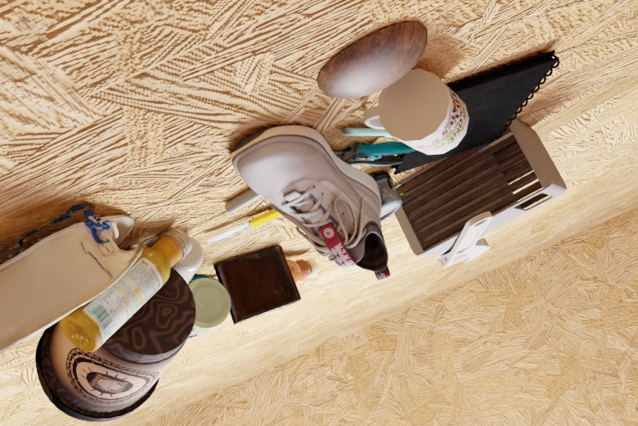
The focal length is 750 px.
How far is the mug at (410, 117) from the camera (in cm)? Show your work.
Edges: (381, 91), (465, 135)
True size ≈ 10.2 cm
Apparent size = √((465 − 381)² + (135 − 91)²) = 95 px
Distance = focal length × true size / apparent size = 750 × 10.2 / 95 = 80.5 cm
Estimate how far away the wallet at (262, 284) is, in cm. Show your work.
Edges: (220, 282), (286, 259)
True size ≈ 11.1 cm
Apparent size = √((286 − 220)² + (282 − 259)²) = 70 px
Distance = focal length × true size / apparent size = 750 × 11.1 / 70 = 118.9 cm
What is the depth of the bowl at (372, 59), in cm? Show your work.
Edges: (321, 91), (427, 31)
True size ≈ 11.5 cm
Apparent size = √((427 − 321)² + (91 − 31)²) = 122 px
Distance = focal length × true size / apparent size = 750 × 11.5 / 122 = 70.7 cm
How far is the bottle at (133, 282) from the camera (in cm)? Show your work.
Edges: (71, 342), (190, 239)
True size ≈ 18.2 cm
Apparent size = √((190 − 71)² + (342 − 239)²) = 157 px
Distance = focal length × true size / apparent size = 750 × 18.2 / 157 = 86.9 cm
